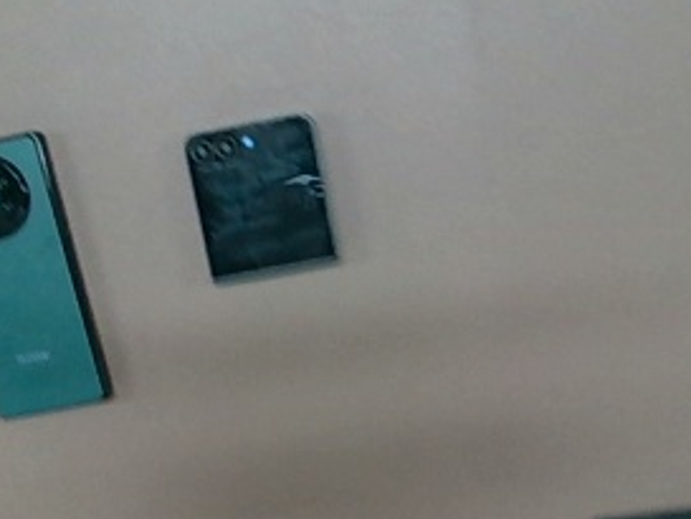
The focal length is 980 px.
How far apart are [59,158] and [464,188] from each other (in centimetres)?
22.5

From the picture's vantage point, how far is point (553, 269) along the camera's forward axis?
1.826ft

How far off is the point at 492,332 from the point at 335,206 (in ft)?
0.378

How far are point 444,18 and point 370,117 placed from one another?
0.210 feet

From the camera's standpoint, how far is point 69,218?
555 mm

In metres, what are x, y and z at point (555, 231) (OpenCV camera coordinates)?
(0.117, -0.015, 0.553)

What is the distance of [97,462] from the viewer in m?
0.578

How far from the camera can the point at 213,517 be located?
0.583 meters

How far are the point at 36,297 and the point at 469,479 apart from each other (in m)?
0.273

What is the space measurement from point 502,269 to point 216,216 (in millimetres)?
163

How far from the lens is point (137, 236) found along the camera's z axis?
0.556 meters

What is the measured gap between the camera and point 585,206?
0.550 m

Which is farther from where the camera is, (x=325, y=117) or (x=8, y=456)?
(x=8, y=456)

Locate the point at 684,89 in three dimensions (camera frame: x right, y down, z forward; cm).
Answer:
(18.2, -9.0, 54.0)

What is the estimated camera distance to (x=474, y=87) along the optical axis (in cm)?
54.0

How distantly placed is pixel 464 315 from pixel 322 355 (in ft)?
0.277

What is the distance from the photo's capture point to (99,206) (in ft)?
1.815

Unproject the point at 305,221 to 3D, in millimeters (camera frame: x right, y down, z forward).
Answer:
(-23, -20, 550)

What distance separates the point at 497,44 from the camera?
53.6cm

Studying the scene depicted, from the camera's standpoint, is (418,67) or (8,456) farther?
(8,456)

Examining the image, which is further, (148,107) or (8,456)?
(8,456)
